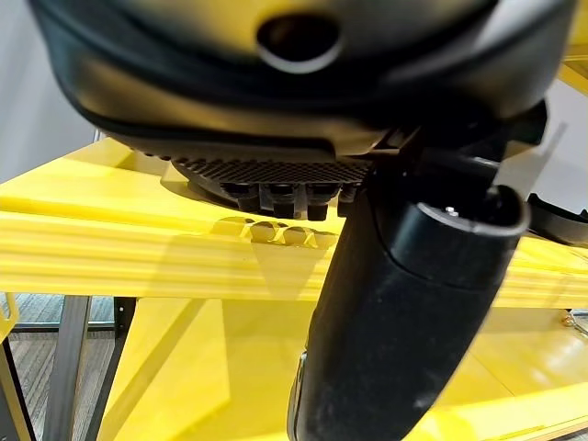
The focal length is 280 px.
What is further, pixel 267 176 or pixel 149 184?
pixel 149 184

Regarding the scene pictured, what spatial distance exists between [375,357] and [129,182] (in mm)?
154

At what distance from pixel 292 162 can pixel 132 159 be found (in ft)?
0.585

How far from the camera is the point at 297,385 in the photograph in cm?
9.7

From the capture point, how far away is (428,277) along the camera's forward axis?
0.203ft

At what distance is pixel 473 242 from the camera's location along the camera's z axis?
57 millimetres

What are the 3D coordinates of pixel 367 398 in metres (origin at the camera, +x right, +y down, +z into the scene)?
(0.017, 0.046, 0.078)

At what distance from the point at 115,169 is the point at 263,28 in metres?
0.169

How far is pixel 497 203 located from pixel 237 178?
2.61 inches

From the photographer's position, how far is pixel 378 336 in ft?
0.232

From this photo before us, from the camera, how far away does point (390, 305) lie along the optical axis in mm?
67

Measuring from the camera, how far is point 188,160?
65mm

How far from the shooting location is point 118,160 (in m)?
0.186

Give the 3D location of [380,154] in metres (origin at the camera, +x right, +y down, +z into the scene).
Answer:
(0.017, -0.018, 0.064)

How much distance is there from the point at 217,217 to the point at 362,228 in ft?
0.313

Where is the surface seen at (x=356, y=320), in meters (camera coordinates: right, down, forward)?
(0.012, 0.022, 0.071)

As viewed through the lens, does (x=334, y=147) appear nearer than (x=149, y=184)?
Yes

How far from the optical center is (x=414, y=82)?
0.159 feet

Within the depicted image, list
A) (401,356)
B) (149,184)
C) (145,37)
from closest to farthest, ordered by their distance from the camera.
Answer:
(145,37) < (401,356) < (149,184)

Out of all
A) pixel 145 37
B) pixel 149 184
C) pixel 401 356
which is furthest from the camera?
pixel 149 184

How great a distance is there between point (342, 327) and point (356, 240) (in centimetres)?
2.4

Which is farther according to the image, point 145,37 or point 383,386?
point 383,386

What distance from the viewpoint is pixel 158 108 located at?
50mm
